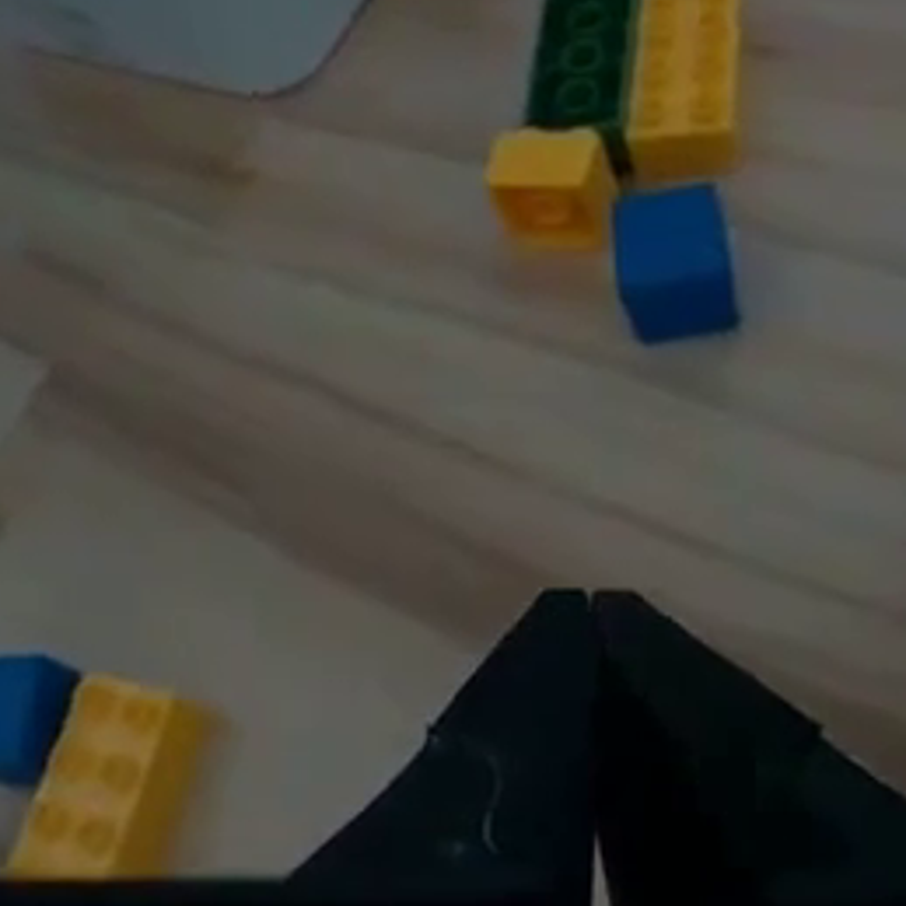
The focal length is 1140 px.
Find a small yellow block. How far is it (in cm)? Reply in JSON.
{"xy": [550, 176], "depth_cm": 32.5}
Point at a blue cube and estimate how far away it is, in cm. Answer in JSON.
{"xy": [673, 257], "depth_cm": 30.2}
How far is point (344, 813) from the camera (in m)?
0.295
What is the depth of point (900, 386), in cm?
29.8
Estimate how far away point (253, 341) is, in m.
0.375
